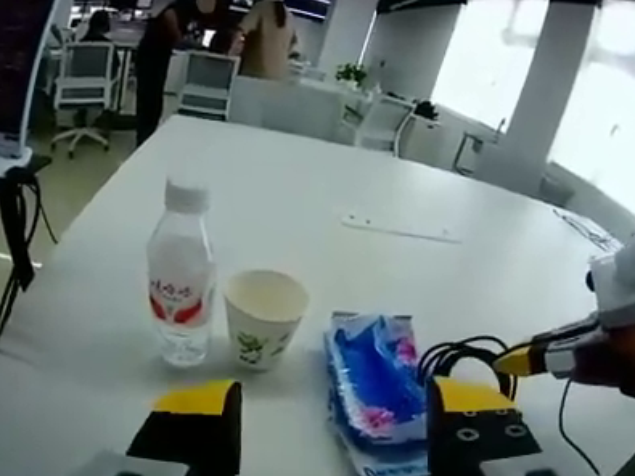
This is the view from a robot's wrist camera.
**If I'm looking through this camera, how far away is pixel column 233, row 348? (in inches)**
approx. 11.8 in

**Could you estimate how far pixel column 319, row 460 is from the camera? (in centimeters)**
approx. 24.1 cm

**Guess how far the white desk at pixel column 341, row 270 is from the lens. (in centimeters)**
approx. 50.0 cm

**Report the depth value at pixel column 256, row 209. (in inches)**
approx. 23.4 in

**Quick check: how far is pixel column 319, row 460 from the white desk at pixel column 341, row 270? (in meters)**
approx. 0.296 m

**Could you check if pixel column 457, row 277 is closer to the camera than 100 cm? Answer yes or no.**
yes

